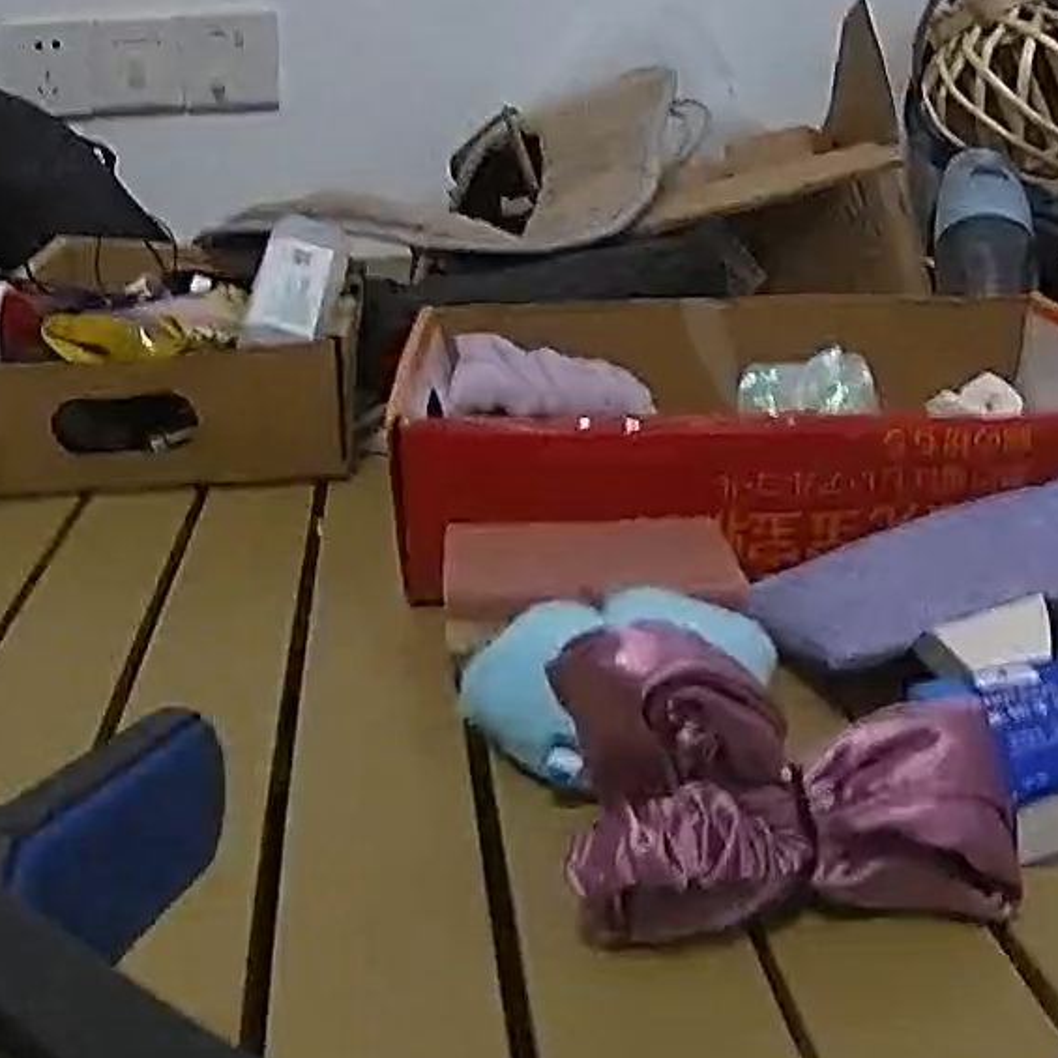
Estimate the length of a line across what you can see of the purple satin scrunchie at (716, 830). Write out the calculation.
True size ≈ 9.8 cm
Edge pixels: (588, 786), (999, 760)
Apparent size = √((999 - 588)² + (786 - 760)²) = 412 px
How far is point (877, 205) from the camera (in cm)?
92.5
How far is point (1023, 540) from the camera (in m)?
0.476
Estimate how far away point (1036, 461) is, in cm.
53.2
